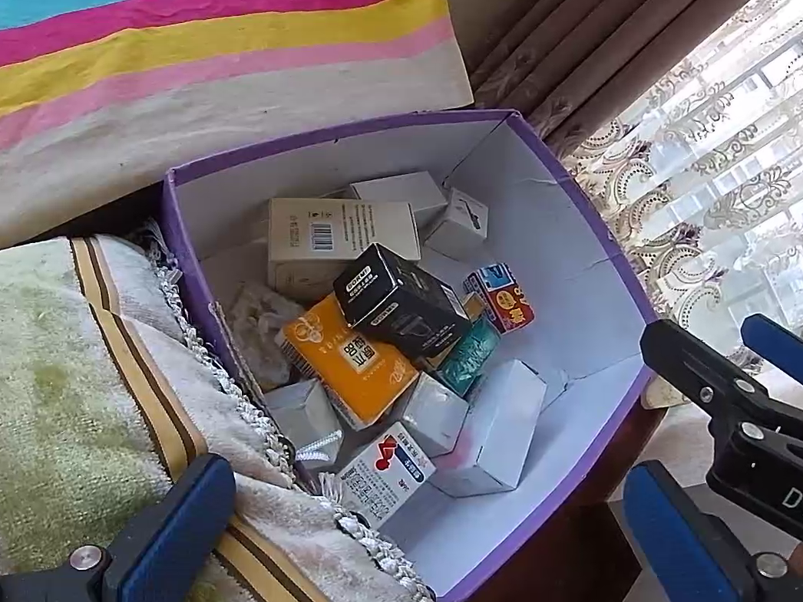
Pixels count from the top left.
farther from viewpoint the purple-rimmed white box at [591, 307] vs the orange carton at [365, 376] ... The purple-rimmed white box
grip width for the black carton at [391, 300] ... 0.05 m
measured depth of the rainbow-striped cloth at [250, 2] ... 0.27 m
the black carton at [391, 300] distance from viewpoint ... 0.26 m
